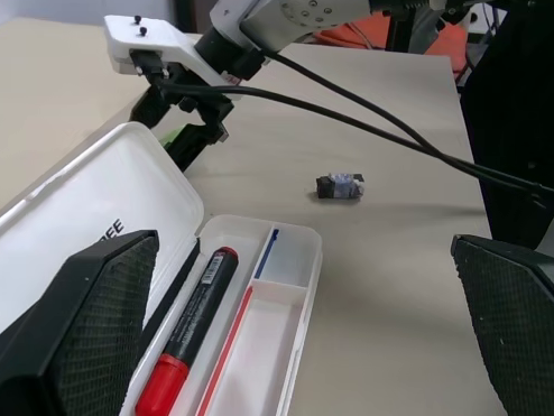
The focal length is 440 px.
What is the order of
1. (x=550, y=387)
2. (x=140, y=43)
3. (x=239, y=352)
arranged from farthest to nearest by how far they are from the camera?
(x=140, y=43) > (x=239, y=352) > (x=550, y=387)

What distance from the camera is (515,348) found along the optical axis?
0.076m

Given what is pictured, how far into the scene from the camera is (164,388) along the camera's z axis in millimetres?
224

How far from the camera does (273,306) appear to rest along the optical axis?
286 mm

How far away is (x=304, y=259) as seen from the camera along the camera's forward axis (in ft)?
1.044

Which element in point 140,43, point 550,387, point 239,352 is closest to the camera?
point 550,387

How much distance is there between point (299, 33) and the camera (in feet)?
1.053

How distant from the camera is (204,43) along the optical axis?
1.100ft

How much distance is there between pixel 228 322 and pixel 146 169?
0.113 m

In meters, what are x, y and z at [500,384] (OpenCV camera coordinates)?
(0.042, 0.033, 0.081)

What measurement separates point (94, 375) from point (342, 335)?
221mm

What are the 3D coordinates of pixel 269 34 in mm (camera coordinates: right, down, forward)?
(-6, -127, 324)

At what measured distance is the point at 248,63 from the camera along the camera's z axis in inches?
13.45

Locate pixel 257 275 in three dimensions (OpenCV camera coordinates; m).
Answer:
(-0.014, 0.045, 0.298)

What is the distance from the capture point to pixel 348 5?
0.290m

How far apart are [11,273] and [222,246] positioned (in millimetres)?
152

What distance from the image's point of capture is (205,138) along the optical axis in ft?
1.266

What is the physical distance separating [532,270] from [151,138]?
269mm

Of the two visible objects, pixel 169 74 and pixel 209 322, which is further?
pixel 169 74

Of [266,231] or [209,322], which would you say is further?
[266,231]

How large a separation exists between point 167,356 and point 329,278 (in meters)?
0.122

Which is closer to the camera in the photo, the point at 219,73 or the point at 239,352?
the point at 239,352

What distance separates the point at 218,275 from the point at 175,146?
0.475 ft
